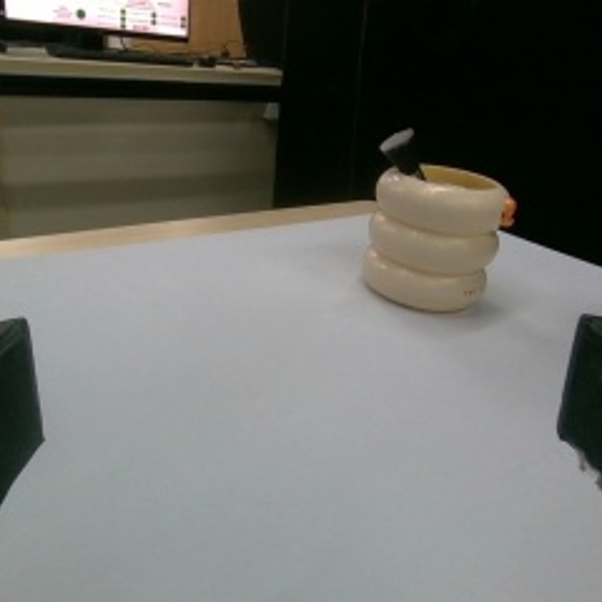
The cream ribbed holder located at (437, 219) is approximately 10 cm in width.
